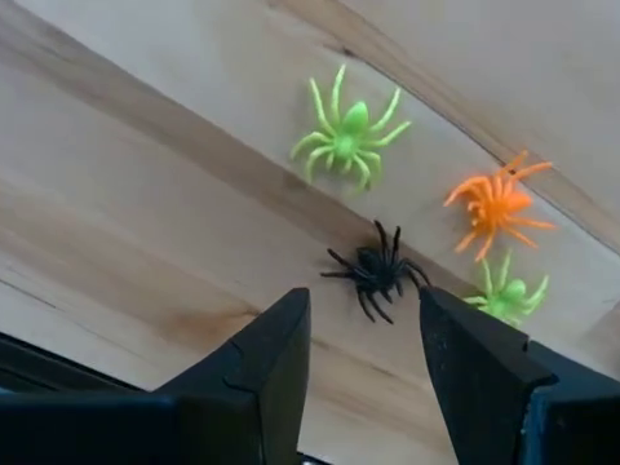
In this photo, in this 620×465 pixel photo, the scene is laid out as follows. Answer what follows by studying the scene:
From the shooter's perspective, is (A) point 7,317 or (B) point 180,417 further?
(A) point 7,317

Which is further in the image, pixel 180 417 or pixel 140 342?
pixel 140 342

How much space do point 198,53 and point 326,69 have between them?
0.108 ft

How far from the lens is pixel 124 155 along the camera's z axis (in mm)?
118

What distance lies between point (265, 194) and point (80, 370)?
0.090 metres

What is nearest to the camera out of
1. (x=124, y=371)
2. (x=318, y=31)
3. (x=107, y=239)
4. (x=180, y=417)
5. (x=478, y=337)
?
(x=180, y=417)

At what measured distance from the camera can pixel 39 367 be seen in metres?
0.144

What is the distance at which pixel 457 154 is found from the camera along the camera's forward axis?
0.394 ft

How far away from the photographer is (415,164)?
0.121 metres

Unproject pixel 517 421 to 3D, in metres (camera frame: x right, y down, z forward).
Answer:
(0.031, 0.028, 0.060)

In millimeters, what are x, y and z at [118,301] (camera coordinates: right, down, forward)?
(-61, 22, 137)

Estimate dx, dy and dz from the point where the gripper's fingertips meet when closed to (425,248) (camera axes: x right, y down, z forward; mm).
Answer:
(21, -13, 24)

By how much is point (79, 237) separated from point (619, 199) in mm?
168

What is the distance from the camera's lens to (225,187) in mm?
122

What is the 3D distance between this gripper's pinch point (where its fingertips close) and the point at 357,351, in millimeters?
48

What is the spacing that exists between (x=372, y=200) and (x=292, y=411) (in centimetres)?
6.6

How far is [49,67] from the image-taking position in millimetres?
108

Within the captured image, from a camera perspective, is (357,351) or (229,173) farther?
(357,351)

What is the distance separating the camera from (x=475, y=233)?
0.131m

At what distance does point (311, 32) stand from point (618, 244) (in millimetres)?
120

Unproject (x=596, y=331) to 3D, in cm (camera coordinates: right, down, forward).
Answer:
(10.7, 3.7, 15.0)

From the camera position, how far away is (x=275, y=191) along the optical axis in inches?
4.86

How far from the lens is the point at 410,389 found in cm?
15.8

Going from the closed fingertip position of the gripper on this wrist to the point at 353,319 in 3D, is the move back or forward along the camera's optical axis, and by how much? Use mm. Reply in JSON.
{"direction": "forward", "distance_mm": 35}

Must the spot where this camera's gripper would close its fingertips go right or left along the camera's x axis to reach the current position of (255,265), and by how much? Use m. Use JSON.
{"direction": "left", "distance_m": 0.033}

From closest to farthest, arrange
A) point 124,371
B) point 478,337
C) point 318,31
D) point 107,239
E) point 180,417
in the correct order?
1. point 180,417
2. point 478,337
3. point 318,31
4. point 107,239
5. point 124,371

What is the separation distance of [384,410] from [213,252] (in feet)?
0.302
